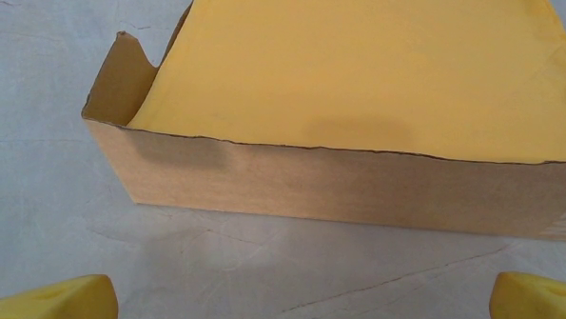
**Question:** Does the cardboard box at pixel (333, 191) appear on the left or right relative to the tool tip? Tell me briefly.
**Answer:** Hmm, right.

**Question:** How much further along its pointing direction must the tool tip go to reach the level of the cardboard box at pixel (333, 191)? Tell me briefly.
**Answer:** Still 2.1 in.

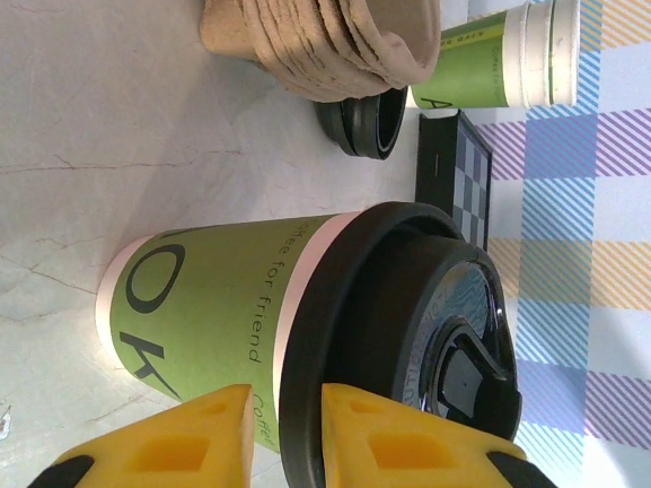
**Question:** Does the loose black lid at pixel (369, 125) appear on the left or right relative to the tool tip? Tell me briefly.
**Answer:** Hmm, right.

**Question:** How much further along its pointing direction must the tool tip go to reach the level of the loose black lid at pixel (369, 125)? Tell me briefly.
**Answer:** Still 8.3 in.

